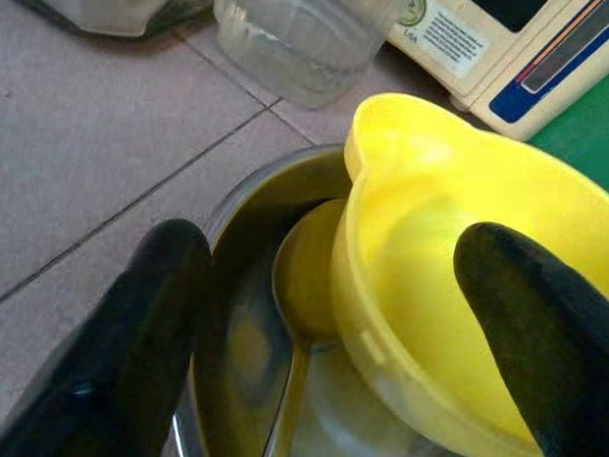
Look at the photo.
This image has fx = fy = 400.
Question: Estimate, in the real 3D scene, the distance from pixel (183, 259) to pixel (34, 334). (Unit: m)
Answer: Approx. 0.071 meters

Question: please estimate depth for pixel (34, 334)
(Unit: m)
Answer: Approx. 0.118 meters

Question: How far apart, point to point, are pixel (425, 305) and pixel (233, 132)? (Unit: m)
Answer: Approx. 0.115 meters

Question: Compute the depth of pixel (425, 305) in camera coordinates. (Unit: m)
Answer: Approx. 0.139 meters

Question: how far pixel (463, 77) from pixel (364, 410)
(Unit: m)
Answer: Approx. 0.184 meters

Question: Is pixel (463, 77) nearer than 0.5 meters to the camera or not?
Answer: Yes

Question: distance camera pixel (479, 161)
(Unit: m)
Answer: Approx. 0.152 meters

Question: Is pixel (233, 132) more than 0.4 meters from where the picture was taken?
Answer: No

